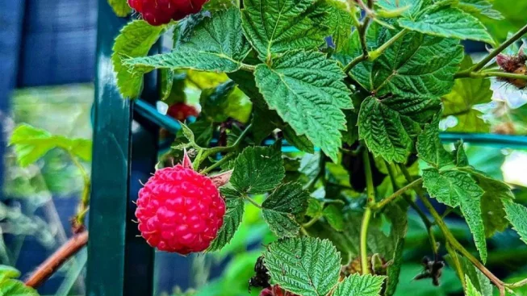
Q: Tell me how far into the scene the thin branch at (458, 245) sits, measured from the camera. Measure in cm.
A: 23.4
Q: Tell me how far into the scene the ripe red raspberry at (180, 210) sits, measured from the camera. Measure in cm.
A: 20.0
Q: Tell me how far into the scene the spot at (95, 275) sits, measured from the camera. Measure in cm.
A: 24.2
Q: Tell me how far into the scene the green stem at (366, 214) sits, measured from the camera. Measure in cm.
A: 24.2
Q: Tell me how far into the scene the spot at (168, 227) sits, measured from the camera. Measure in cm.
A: 20.0
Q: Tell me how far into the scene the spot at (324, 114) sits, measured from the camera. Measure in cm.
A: 20.3
